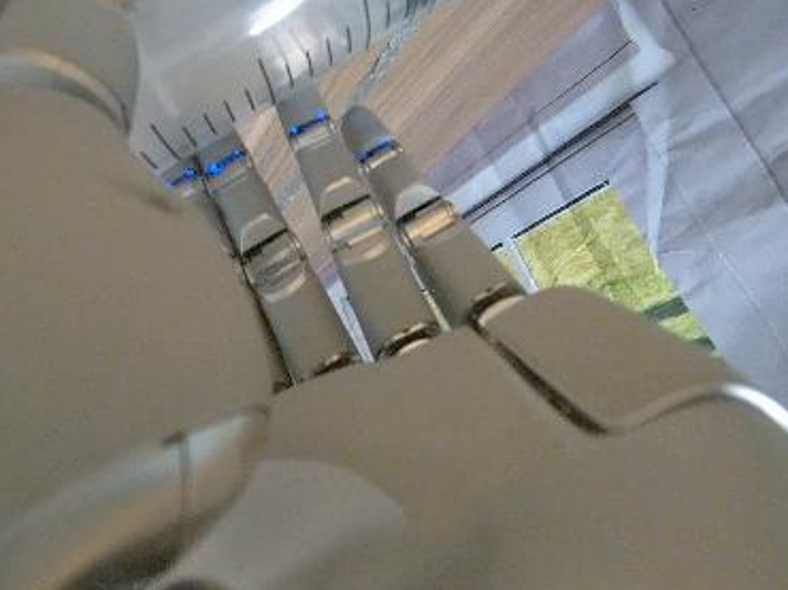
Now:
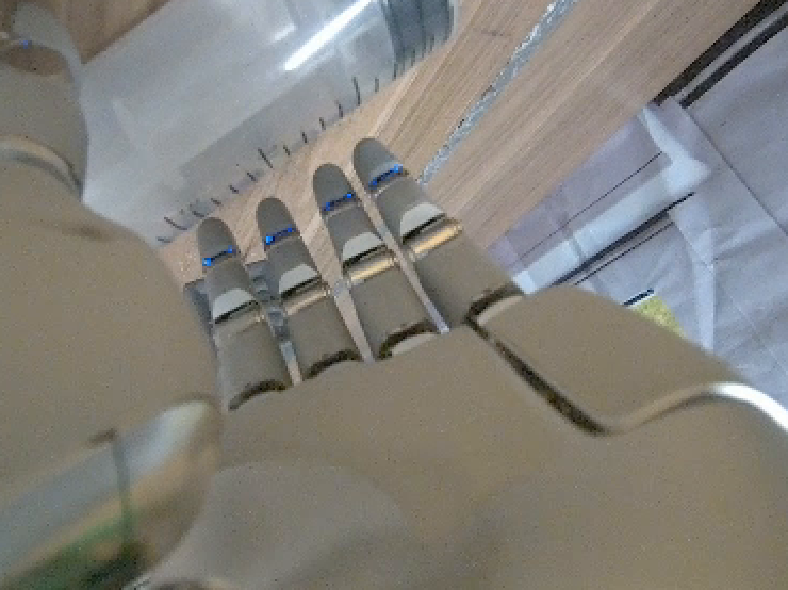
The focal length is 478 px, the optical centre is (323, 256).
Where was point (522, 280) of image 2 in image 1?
[487, 178]
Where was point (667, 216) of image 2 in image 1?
[629, 107]
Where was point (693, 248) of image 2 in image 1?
[650, 138]
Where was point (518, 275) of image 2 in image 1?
[483, 173]
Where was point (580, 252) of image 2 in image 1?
[544, 145]
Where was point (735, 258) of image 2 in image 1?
[688, 148]
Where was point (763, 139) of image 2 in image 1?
[729, 25]
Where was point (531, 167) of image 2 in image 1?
[501, 51]
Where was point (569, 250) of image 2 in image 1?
[534, 143]
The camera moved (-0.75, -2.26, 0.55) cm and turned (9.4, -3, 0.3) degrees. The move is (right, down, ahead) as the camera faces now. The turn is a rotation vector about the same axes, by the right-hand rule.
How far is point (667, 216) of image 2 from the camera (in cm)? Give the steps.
Same point in image 1: (629, 107)
Lens distortion: small, but non-square pixels can throw off triangulation
Depth by eye ≈ 43.0 cm
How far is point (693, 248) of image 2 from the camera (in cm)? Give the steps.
Same point in image 1: (650, 138)
Lens distortion: small, but non-square pixels can throw off triangulation
Depth by eye ≈ 41.7 cm
